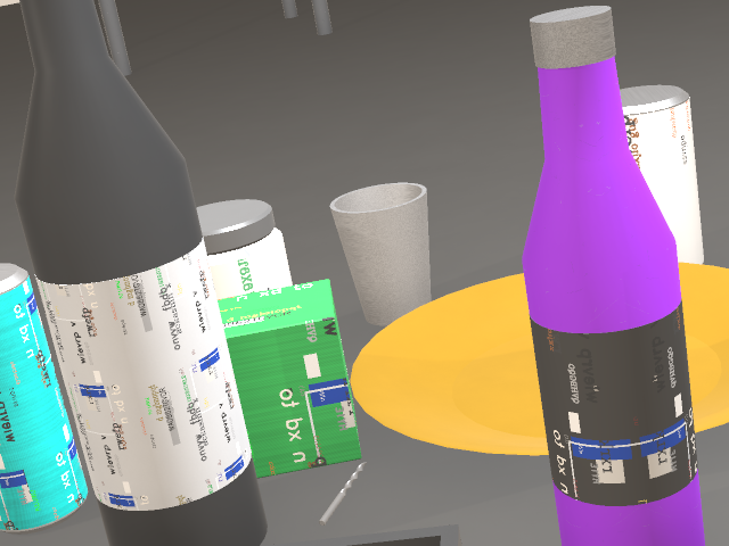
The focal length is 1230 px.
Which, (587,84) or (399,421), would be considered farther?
(399,421)

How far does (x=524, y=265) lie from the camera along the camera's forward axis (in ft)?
1.587

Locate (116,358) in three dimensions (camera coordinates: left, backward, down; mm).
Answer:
(107, -531, 37)

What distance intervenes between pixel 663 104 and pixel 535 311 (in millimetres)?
341

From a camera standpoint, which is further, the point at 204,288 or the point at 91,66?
the point at 204,288

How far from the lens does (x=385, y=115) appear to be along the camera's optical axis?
1497 millimetres

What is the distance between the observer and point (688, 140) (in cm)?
79.4

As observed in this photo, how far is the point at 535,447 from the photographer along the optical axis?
602 mm

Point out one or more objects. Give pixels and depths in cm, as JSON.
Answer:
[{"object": "can", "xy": [6, 396], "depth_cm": 61.2}, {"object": "cup", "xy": [386, 248], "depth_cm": 80.5}, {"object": "bottle", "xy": [606, 308], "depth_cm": 46.2}]

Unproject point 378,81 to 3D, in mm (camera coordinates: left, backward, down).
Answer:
(-20, -1729, -269)

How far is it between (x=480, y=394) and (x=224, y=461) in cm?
18.5

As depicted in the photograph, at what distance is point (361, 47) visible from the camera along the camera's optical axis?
2067 millimetres

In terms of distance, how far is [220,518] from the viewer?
565 millimetres

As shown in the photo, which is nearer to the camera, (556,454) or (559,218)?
(559,218)

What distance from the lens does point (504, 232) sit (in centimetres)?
98.0

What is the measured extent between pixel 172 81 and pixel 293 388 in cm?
151.1

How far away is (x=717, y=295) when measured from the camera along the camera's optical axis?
29.16 inches

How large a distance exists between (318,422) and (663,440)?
21.6 cm
